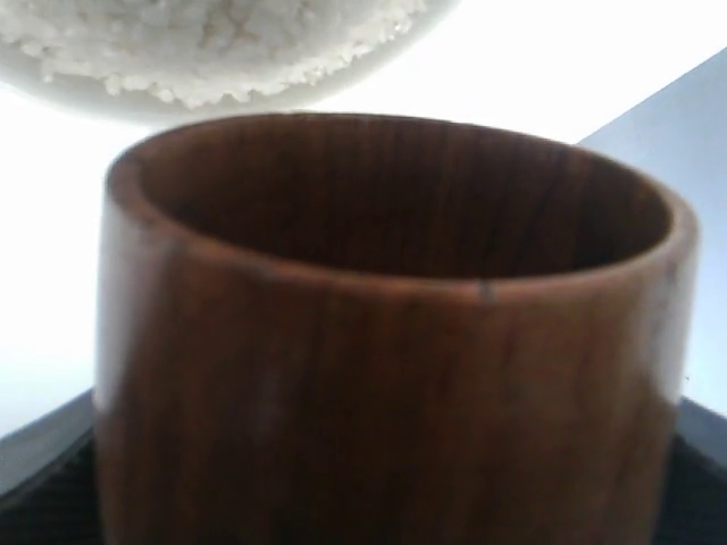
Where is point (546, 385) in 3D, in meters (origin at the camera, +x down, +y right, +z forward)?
(0.014, 0.019, 0.058)

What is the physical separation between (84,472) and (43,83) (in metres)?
0.093

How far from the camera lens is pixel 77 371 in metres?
0.384

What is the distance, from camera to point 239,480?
0.197 feet

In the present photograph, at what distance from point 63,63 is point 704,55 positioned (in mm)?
369

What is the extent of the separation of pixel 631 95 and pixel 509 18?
159 millimetres

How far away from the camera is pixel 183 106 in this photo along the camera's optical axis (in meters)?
0.147

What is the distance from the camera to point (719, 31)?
335 millimetres

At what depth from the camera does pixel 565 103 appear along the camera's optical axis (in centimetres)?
33.1

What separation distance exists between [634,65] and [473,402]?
13.07 inches

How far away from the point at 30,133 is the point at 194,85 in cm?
8.9

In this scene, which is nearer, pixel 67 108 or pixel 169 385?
pixel 169 385

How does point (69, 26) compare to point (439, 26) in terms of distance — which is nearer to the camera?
point (69, 26)

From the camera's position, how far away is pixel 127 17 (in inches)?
4.71

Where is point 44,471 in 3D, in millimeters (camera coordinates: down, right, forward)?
(27, -39, 69)

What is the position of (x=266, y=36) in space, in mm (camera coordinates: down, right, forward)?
(-51, -23, 134)

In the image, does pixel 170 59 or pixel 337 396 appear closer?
pixel 337 396

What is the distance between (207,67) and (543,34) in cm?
18.3

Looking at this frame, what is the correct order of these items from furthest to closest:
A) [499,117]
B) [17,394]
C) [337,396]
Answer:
[17,394] > [499,117] > [337,396]

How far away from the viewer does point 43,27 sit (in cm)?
11.7

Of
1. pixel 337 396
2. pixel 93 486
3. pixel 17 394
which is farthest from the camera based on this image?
pixel 17 394

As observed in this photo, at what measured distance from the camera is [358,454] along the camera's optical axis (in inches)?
2.24

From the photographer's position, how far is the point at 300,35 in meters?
0.137
